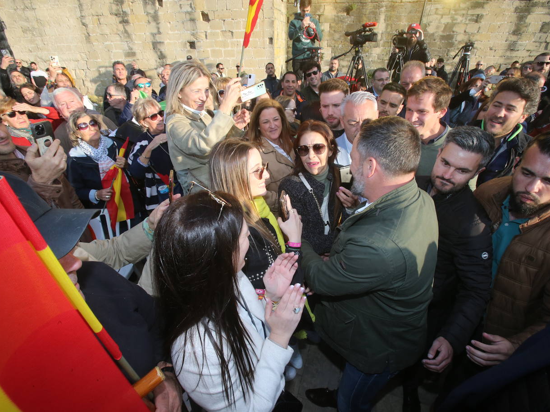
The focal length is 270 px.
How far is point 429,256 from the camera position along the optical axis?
57.2 inches

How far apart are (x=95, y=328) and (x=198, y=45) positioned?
33.8 feet

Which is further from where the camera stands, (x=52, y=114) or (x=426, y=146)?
(x=52, y=114)

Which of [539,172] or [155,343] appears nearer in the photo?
[155,343]

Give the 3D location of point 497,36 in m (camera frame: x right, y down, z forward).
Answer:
(7.96, -6.05, 9.45)

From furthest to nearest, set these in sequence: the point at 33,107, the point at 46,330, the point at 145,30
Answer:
the point at 145,30, the point at 33,107, the point at 46,330

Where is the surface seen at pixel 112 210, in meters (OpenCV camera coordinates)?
(-1.84, 0.05, 3.11)

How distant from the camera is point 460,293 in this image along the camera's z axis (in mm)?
1781

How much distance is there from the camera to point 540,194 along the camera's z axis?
1568 mm

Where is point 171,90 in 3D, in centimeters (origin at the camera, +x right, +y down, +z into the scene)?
(-95, -107, 251)

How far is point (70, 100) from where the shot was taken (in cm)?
364

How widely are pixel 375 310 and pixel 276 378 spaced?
0.71 metres

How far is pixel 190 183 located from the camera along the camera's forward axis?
2.48 meters

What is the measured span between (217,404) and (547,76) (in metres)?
10.3

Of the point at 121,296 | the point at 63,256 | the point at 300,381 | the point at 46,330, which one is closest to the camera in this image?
the point at 46,330

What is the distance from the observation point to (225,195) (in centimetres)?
132

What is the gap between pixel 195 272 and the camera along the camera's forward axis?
3.61 feet

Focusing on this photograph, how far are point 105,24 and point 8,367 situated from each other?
12.2 meters

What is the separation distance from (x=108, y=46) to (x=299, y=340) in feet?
38.5

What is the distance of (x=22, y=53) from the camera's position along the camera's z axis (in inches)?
417

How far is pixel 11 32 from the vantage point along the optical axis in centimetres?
1033

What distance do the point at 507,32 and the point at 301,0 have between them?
7.85 metres

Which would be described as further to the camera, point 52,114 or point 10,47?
point 10,47
